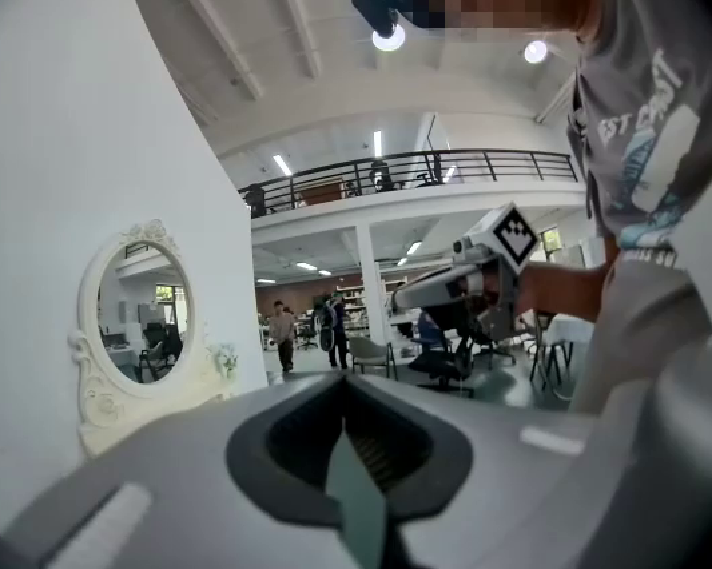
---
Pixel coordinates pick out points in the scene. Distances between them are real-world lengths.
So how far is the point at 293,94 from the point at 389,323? 509 centimeters
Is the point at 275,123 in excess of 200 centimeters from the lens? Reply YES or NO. YES
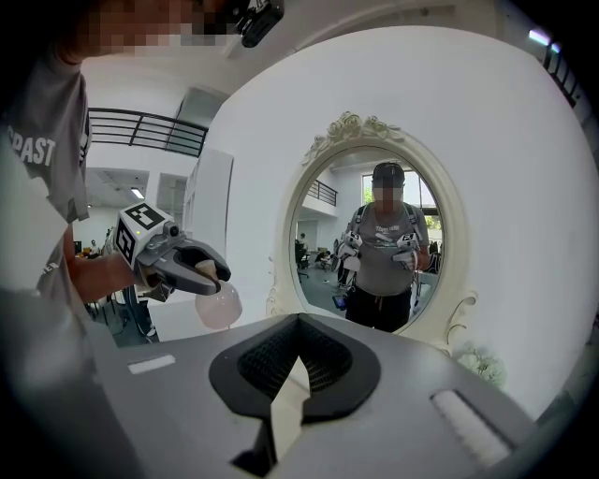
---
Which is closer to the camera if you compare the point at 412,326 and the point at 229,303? The nearer one is the point at 229,303.
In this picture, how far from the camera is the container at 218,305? Maybe 17 centimeters.
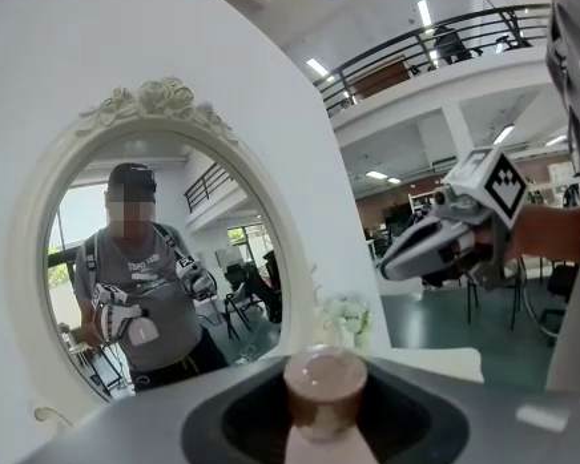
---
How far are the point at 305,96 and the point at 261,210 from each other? Straight line: 74 centimeters.
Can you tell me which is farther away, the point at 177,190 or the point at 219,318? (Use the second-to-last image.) It's the point at 177,190.
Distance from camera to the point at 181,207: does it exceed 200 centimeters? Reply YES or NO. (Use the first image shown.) NO
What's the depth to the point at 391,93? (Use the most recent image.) About 216 centimeters from the camera.
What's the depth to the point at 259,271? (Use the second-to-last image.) Somewhere near 66 centimeters.
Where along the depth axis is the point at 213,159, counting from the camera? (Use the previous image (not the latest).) I'd say 91 centimeters.
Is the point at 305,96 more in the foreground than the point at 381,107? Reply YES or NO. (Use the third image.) YES
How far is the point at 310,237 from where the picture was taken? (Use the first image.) About 348 centimeters.
